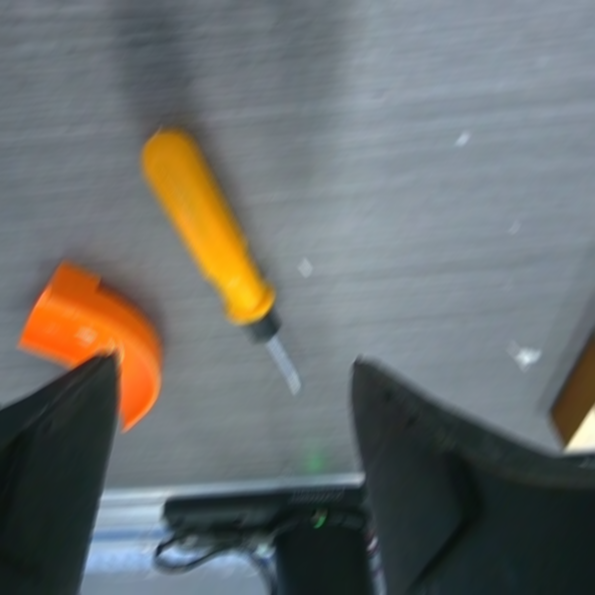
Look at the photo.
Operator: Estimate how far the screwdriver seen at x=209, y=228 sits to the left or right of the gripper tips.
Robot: 0.3 inches to the left, roughly.
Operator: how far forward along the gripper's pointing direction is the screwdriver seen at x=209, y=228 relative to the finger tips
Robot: Approximately 1.7 inches.
